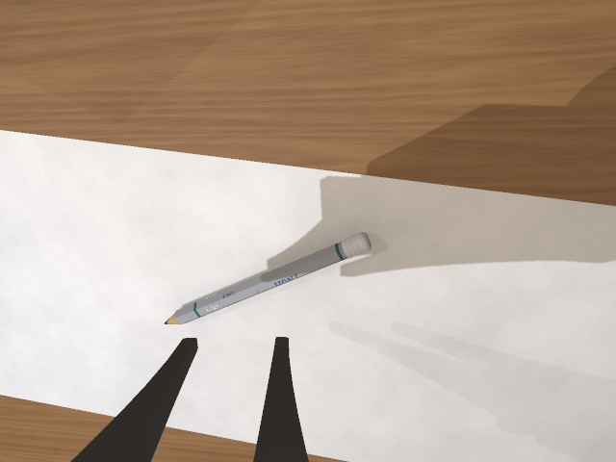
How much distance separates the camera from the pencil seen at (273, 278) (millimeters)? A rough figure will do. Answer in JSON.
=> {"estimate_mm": 193}
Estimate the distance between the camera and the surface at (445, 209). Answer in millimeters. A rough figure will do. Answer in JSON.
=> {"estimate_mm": 175}
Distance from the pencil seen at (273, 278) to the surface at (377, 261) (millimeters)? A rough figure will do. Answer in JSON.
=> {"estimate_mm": 55}
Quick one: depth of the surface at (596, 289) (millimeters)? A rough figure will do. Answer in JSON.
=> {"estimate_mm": 181}
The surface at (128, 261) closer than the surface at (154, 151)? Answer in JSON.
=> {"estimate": false}
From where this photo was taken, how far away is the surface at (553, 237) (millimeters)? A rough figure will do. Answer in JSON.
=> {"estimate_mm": 174}
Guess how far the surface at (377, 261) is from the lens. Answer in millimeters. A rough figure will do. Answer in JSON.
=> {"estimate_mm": 191}
